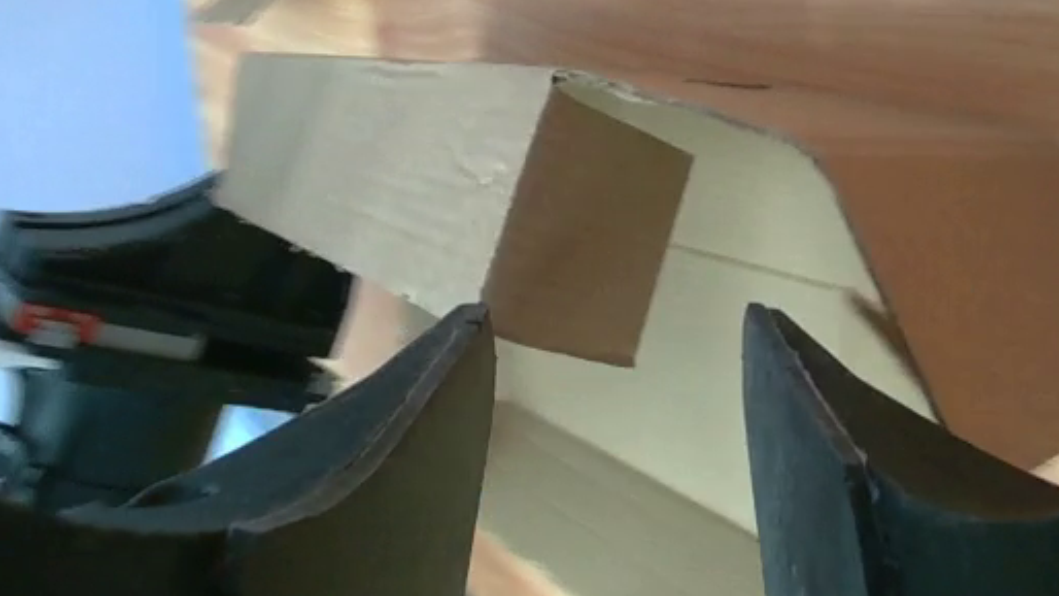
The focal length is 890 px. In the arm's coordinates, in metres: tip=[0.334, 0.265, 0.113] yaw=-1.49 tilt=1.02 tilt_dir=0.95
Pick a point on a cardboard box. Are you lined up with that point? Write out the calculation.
Cardboard box: pixel (621, 207)
Where the gripper would land if it went straight down: (925, 220)
Offset right in the picture: about -0.017 m
Offset up in the picture: about 0.013 m
Picture right, in the arm's axes = (cos(yaw), sin(yaw)) = (cos(-1.49), sin(-1.49)) = (0.081, -0.997)
Picture up, in the arm's axes = (-sin(yaw), cos(yaw)) = (0.997, 0.081)
Move = offset right * picture right + offset up * picture up = -0.017 * (0.081, -0.997) + 0.013 * (0.997, 0.081) = (0.012, 0.018) m
Goal = tip + move = (0.334, 0.265) + (0.012, 0.018) = (0.346, 0.283) m
Length of the move = sqrt(0.012^2 + 0.018^2) = 0.022 m
Lined up (within 0.02 m)? 0.022 >= 0.02, so no
